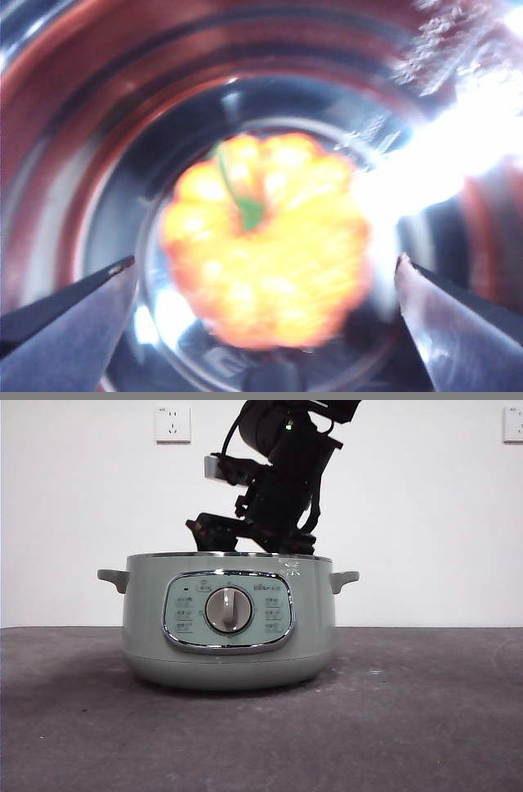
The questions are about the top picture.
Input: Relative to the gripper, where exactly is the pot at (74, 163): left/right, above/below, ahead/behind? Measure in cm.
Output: Left by 8.6 cm / up by 2.6 cm / forward by 4.4 cm.
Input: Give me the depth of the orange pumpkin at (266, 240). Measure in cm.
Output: 12.2 cm.
